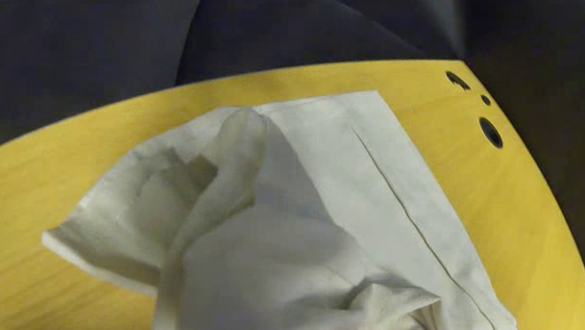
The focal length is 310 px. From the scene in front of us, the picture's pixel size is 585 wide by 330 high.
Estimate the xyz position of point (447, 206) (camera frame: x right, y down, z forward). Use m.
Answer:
(0.116, 0.033, 0.207)

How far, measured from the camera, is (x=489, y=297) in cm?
16.8

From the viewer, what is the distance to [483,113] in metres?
0.366

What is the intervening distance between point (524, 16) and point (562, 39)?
0.069 metres

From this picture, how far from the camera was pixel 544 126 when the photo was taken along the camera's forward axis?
35.8cm

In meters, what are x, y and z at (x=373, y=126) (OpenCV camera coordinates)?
(0.059, -0.033, 0.221)

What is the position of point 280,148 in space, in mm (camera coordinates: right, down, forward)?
(-6, -10, 160)

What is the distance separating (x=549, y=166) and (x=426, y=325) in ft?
1.394

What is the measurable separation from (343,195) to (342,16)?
16.11 inches

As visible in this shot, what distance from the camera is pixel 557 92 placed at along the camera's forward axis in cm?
31.5

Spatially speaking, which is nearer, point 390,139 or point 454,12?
point 390,139

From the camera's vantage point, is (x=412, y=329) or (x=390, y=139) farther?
(x=390, y=139)

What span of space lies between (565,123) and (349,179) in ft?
1.315

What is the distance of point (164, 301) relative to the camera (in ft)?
0.339

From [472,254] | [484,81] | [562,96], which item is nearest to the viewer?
[472,254]

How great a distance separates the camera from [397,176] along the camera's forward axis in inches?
7.94

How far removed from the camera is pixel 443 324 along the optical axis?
0.447ft

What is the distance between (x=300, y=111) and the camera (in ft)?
0.654

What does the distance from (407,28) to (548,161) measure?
342 millimetres

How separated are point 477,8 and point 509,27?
63 mm

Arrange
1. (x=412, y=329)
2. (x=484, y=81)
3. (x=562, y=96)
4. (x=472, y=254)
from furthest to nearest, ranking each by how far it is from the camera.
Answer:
(x=484, y=81)
(x=562, y=96)
(x=472, y=254)
(x=412, y=329)

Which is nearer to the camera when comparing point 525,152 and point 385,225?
point 385,225

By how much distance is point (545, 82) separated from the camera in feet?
1.075
